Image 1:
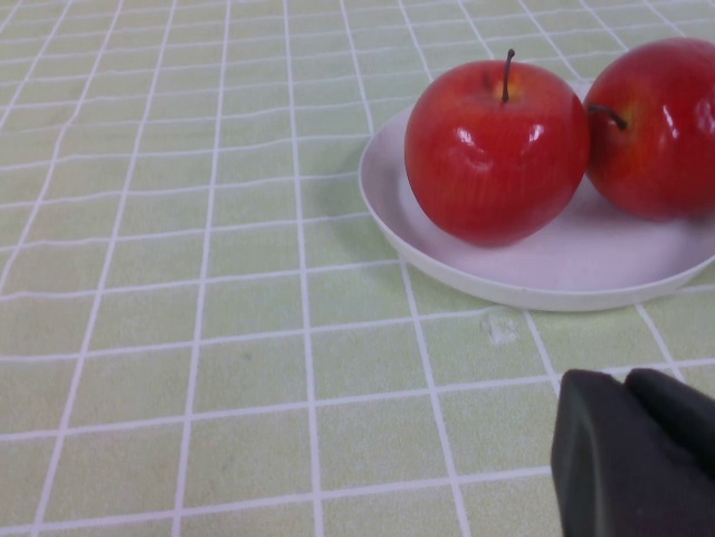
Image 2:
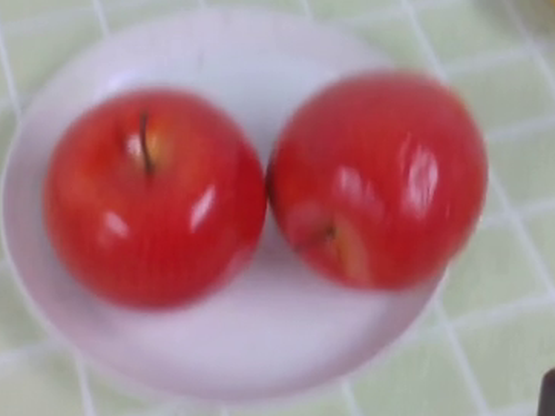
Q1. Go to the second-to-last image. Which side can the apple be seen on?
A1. right

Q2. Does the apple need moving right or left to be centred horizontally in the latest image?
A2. right

